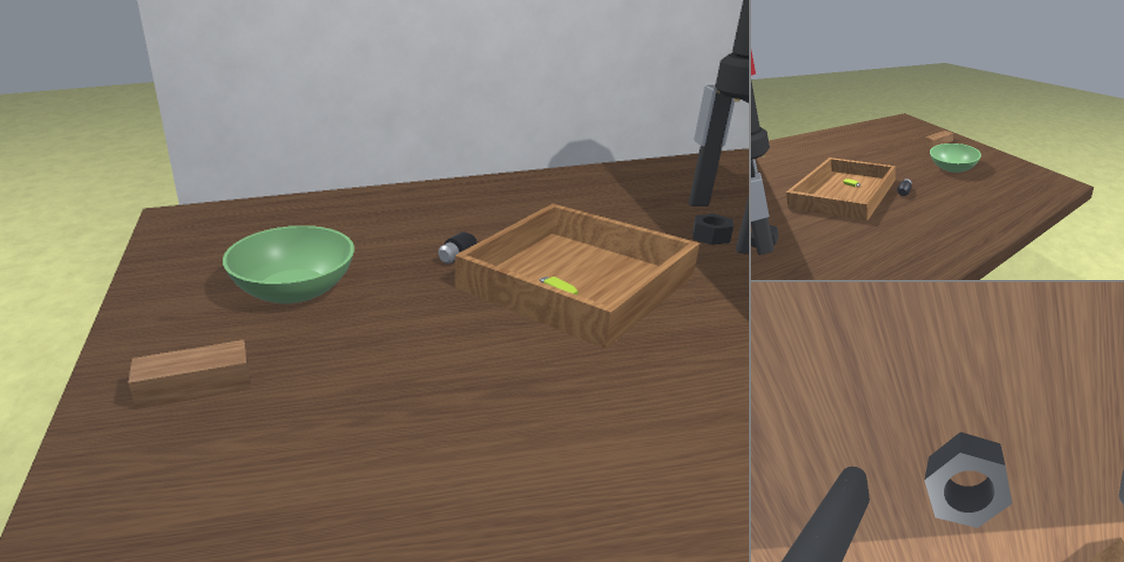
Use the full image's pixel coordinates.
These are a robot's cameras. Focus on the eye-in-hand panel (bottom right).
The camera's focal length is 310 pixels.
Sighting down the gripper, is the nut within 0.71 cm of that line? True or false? False
